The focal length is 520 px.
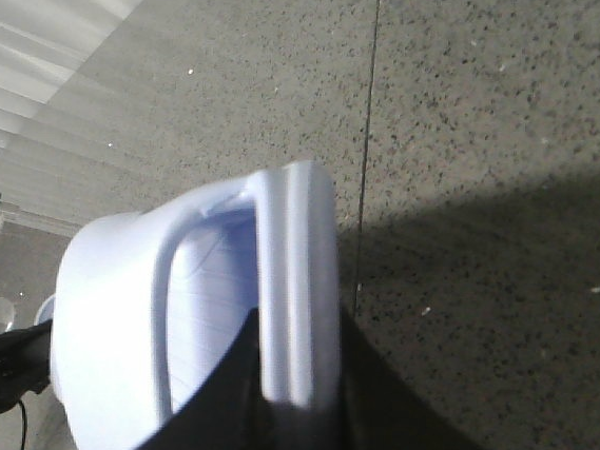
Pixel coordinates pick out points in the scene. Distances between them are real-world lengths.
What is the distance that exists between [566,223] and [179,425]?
0.171 m

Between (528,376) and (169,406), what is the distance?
0.428 feet

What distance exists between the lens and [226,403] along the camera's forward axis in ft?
0.253

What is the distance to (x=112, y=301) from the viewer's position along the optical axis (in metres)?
0.138

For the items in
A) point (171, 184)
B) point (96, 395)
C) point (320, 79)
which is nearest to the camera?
point (96, 395)

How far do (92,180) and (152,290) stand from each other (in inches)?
22.87

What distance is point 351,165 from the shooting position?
292mm

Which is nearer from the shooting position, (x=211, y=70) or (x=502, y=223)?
(x=502, y=223)

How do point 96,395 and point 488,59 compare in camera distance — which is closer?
point 96,395

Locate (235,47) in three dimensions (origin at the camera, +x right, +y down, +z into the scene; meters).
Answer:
(-0.057, -0.156, 0.451)

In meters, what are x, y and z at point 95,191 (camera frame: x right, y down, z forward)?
(-0.251, -0.042, 0.633)

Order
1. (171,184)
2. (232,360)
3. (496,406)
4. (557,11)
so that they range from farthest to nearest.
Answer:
(171,184) > (557,11) > (496,406) > (232,360)

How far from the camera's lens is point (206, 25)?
20.26 inches

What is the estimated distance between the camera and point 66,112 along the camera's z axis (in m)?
0.866

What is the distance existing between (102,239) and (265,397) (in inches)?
3.67

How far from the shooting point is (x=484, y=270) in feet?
0.706

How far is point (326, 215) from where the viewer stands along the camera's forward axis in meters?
0.090

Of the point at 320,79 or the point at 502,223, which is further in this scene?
the point at 320,79

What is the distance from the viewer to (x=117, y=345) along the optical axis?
0.137 m

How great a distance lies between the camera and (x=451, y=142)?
0.803ft

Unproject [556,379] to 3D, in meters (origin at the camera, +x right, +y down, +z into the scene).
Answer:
(0.088, 0.053, 0.185)

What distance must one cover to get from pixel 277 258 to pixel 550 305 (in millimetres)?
143

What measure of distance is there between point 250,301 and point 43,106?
3.355ft
